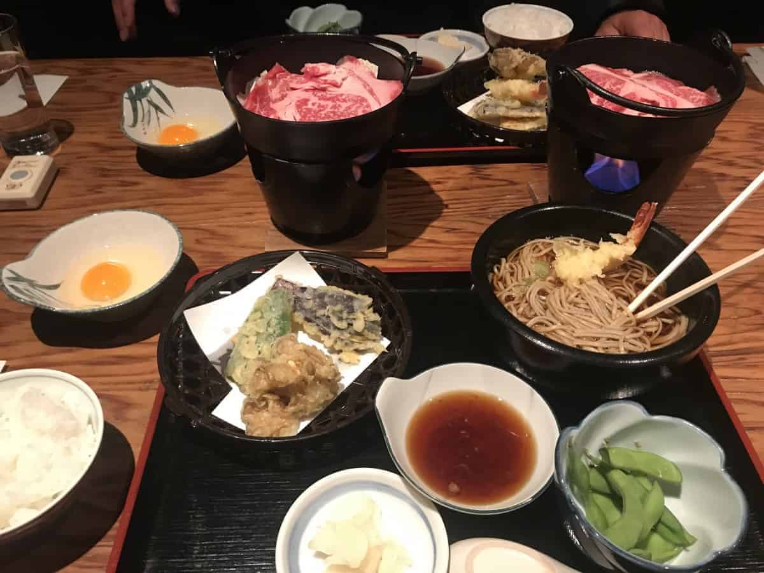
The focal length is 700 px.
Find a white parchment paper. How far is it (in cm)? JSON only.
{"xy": [235, 314], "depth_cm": 59.9}
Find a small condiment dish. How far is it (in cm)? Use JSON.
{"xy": [477, 381], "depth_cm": 56.0}
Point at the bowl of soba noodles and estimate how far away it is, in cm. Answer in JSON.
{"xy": [588, 297], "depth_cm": 58.9}
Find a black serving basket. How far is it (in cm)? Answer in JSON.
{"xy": [211, 386], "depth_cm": 55.2}
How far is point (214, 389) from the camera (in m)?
0.551
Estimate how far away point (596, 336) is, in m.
0.566
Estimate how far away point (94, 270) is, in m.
0.638
